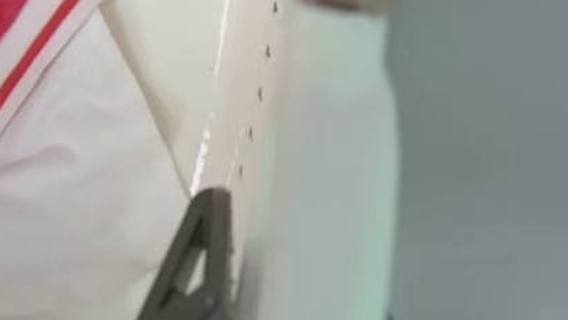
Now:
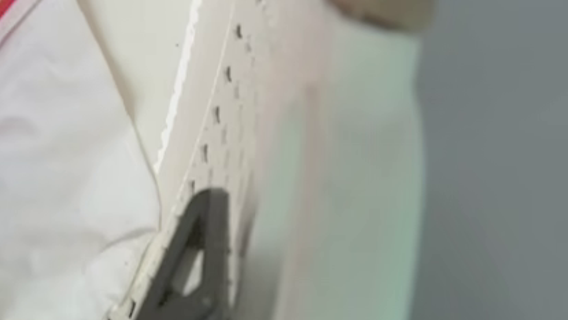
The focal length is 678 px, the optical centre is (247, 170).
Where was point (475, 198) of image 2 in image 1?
out of view
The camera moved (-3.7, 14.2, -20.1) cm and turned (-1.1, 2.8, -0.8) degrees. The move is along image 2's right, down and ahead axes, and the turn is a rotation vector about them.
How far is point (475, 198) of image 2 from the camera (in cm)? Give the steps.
Same point in image 1: out of view, so can't triangulate
Depth by eye ≈ 32.7 cm
